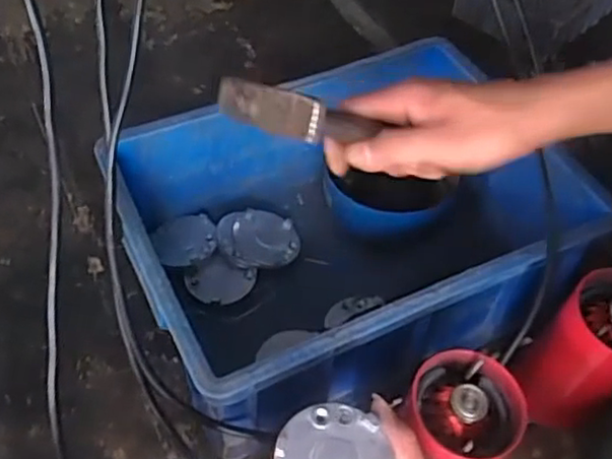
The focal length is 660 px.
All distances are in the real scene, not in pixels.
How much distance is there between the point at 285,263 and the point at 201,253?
0.090m

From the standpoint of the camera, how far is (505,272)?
55.1cm

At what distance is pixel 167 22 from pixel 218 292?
0.515 metres

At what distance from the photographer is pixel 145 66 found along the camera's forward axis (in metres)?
0.934

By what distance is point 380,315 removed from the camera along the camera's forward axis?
51.1cm

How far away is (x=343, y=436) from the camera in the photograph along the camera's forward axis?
16.55 inches

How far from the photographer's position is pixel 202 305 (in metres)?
0.663

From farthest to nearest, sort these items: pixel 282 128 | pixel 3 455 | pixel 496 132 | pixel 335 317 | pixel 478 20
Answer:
1. pixel 478 20
2. pixel 335 317
3. pixel 3 455
4. pixel 496 132
5. pixel 282 128

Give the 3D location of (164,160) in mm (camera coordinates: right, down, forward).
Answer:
(-144, -70, 664)

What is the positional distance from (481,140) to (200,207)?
1.305ft

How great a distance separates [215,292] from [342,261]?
146 millimetres

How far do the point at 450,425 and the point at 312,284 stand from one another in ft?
0.883

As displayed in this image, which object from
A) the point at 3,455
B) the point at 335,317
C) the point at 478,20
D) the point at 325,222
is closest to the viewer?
the point at 3,455

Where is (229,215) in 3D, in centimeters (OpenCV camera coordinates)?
(-8.4, -1.5, 71.5)

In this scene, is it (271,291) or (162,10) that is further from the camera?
(162,10)

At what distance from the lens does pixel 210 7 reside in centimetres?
103.7

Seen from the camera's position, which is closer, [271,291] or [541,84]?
[541,84]

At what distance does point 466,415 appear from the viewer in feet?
1.472

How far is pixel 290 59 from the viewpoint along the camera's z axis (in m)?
0.977

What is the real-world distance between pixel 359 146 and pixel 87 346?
373 millimetres

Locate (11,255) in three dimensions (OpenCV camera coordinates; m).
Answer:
(-0.325, 0.029, 0.711)

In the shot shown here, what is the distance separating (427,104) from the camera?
1.362ft

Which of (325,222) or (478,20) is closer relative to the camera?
(325,222)
